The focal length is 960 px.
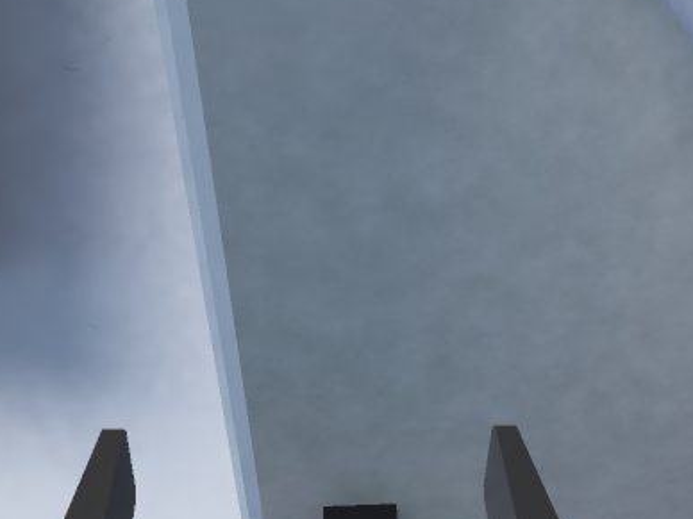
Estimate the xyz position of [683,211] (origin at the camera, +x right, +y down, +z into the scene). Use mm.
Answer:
(445, -65, 1290)

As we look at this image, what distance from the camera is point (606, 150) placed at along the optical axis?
1225mm

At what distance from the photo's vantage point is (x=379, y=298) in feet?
4.50

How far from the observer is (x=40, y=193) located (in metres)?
0.22

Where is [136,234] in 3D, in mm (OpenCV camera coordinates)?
(-50, -6, 225)

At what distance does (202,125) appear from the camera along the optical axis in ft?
0.77

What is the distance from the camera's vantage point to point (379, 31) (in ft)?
3.63

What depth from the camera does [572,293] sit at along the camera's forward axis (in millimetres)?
1376

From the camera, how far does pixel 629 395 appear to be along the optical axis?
1.51m

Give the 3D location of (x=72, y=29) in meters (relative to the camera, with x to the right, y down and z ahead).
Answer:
(-0.056, -0.047, 0.191)

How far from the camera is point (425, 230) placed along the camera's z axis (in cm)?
129.7

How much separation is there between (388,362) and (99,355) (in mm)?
1217

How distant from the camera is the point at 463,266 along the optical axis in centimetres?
133.9
